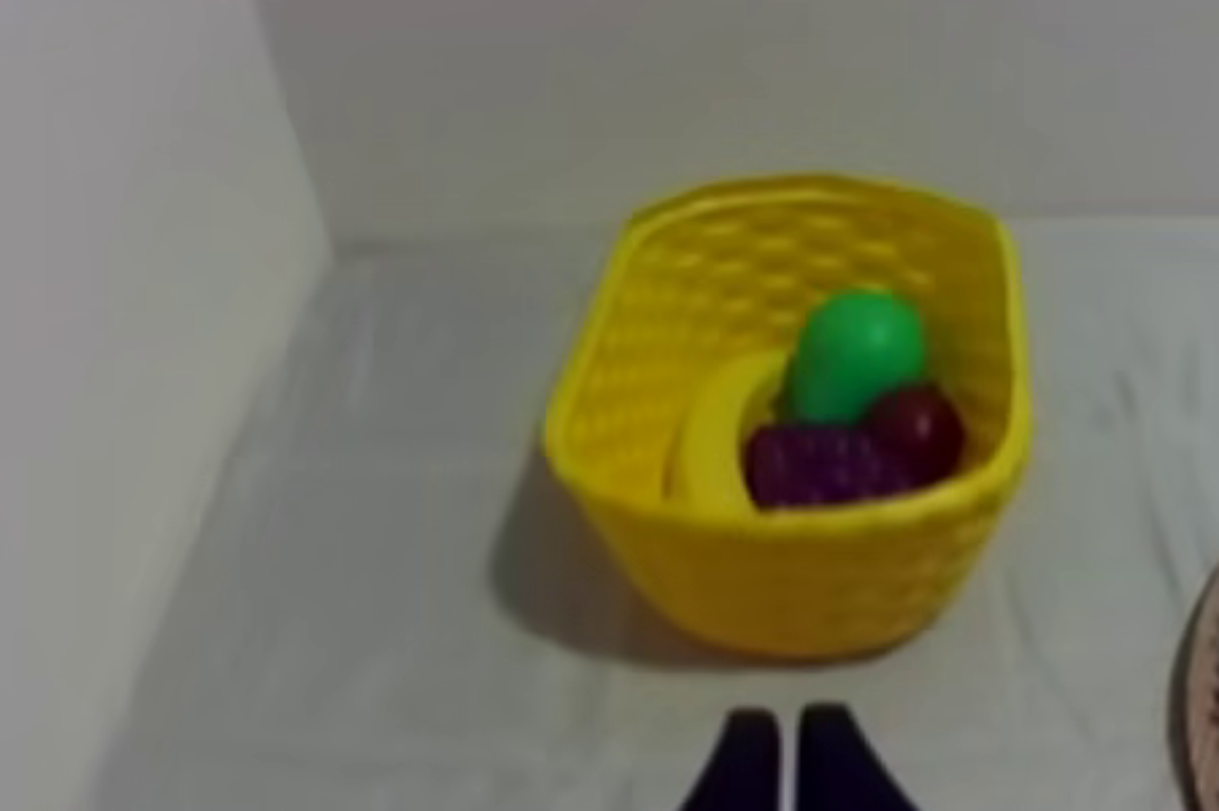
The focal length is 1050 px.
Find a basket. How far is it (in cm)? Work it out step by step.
Pixel: (787, 590)
Edges: (555, 385), (1032, 445)
Size in pixels = √((1032 − 555)² + (445 − 385)²) = 481 px
Actual size ≈ 18.7 cm
Distance from the camera = focal length × actual size ÷ size in pixels = 1050 × 18.7 ÷ 481 = 40.8 cm
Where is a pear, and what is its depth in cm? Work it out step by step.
Pixel: (855, 355)
Edges: (793, 356), (925, 356)
Size in pixels = 925 − 793 = 132 px
Actual size ≈ 6.4 cm
Distance from the camera = focal length × actual size ÷ size in pixels = 1050 × 6.4 ÷ 132 = 50.9 cm
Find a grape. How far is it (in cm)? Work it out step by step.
Pixel: (823, 466)
Edges: (744, 466), (904, 466)
Size in pixels = 904 − 744 = 160 px
Actual size ≈ 7.2 cm
Distance from the camera = focal length × actual size ÷ size in pixels = 1050 × 7.2 ÷ 160 = 47.2 cm
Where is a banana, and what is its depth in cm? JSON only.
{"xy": [720, 436], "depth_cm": 51.0}
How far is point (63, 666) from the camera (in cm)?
40.0
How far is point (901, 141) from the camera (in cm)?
64.9
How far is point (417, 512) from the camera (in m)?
0.521
